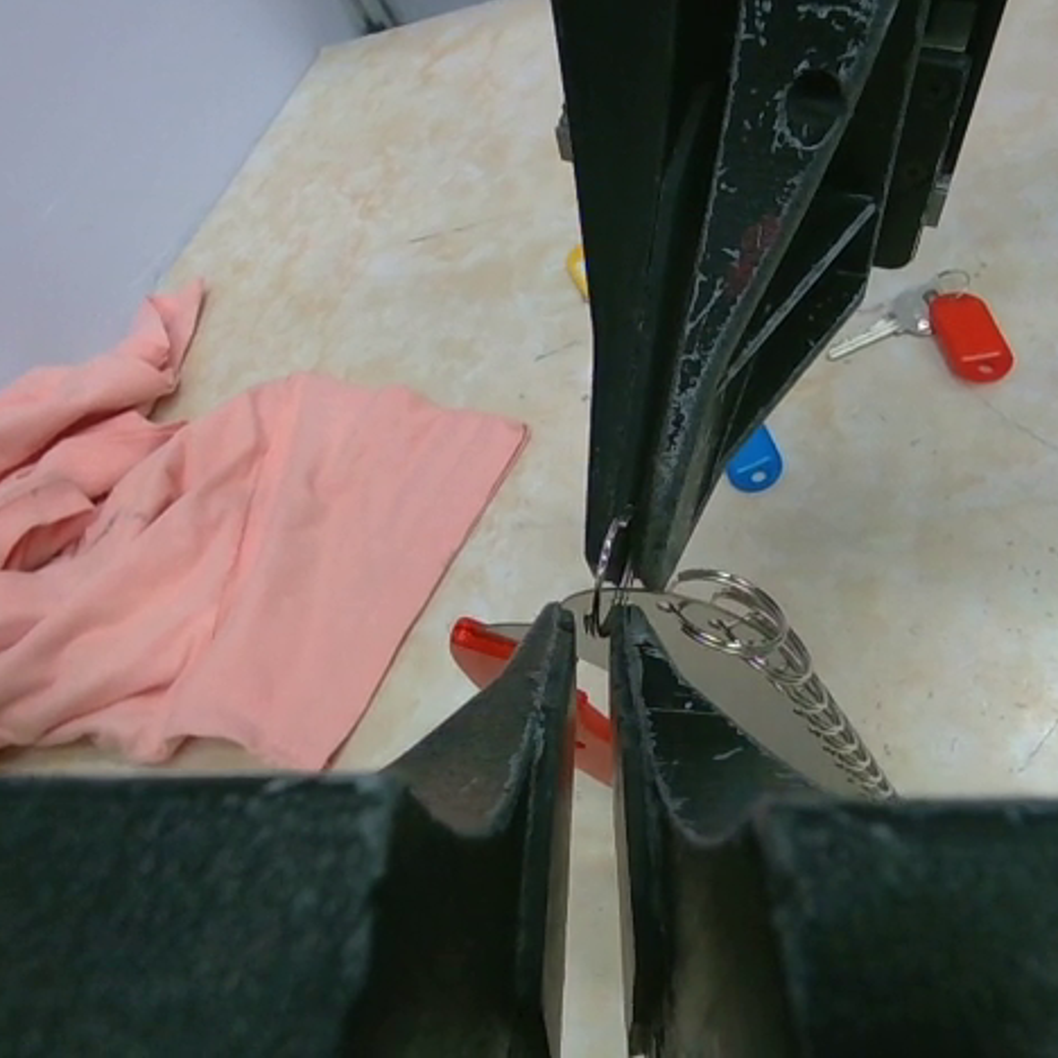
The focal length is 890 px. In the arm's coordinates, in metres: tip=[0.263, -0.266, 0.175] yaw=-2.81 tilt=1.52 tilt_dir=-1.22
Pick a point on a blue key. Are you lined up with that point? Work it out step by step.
Blue key: at (753, 469)
Spot straight below the gripper: (824, 869)
Offset right in the picture ≈ -0.003 m
Offset up in the picture ≈ 0.149 m
Picture right, in the arm's axes = (cos(yaw), sin(yaw)) = (cos(-2.81), sin(-2.81)) = (-0.946, -0.326)
Picture up, in the arm's axes = (-sin(yaw), cos(yaw)) = (0.326, -0.946)
Move = offset right × picture right + offset up × picture up = -0.003 × (-0.946, -0.326) + 0.149 × (0.326, -0.946) = (0.051, -0.140) m
Target = tip + move = (0.263, -0.266) + (0.051, -0.140) = (0.314, -0.406) m
Length of the move = √(0.051² + (-0.140)²) = 0.149 m
Lined up (within 0.02 m)? 0.149 ≥ 0.02, so no
